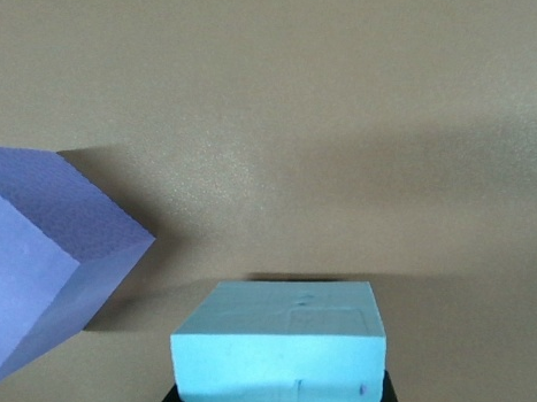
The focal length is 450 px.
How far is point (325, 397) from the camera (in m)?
0.129
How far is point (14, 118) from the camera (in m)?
0.197
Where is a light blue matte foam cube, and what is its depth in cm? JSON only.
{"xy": [277, 354], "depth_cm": 12.7}
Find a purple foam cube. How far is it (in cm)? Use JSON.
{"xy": [28, 261], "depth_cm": 14.4}
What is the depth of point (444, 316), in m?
0.197
